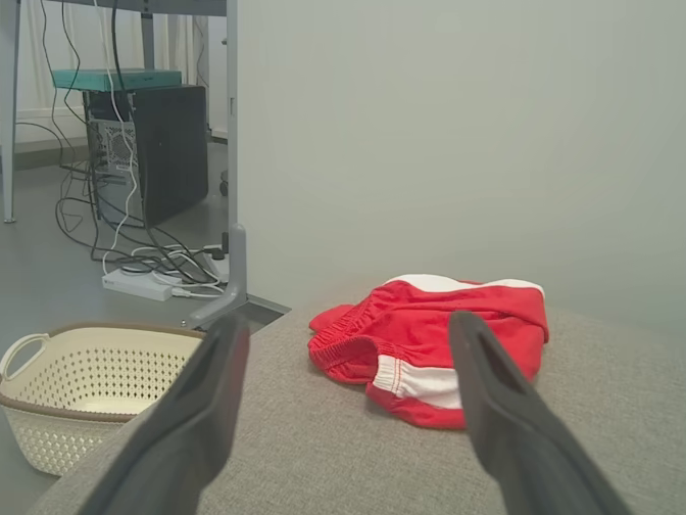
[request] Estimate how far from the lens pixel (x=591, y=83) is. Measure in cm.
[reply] roughly 70.2 centimeters
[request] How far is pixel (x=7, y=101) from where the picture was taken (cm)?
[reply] roughly 154.9 centimeters
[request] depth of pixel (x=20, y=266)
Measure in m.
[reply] roughly 1.394 meters
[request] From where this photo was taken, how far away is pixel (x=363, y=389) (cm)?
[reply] roughly 35.6 centimeters
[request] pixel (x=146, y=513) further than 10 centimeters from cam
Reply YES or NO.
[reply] NO
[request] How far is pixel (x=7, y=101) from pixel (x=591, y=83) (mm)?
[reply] roughly 1610 millimeters
